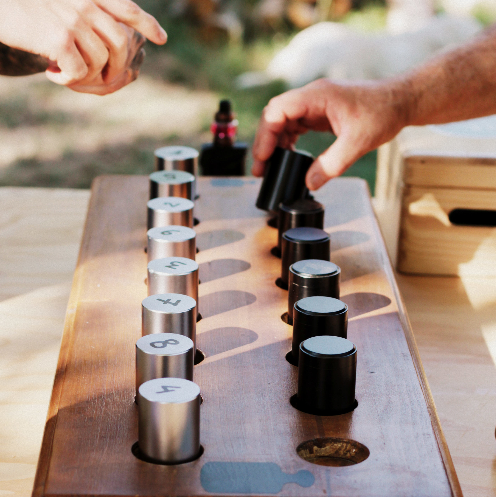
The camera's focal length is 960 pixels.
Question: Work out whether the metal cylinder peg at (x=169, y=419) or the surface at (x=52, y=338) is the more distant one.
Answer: The surface at (x=52, y=338).

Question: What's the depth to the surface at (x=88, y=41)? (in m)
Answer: 0.894 metres.

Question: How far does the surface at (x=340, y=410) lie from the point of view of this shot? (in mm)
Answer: 666 millimetres.

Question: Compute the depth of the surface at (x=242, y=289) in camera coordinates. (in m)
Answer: 0.839 metres.

